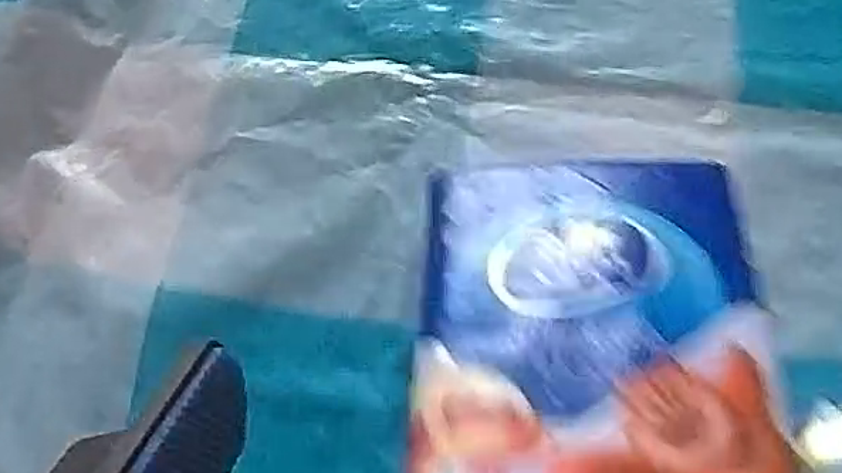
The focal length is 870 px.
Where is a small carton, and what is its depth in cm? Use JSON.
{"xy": [601, 448], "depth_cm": 10.6}
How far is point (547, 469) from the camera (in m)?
0.103
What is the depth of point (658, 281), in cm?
12.6
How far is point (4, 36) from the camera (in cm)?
17.4
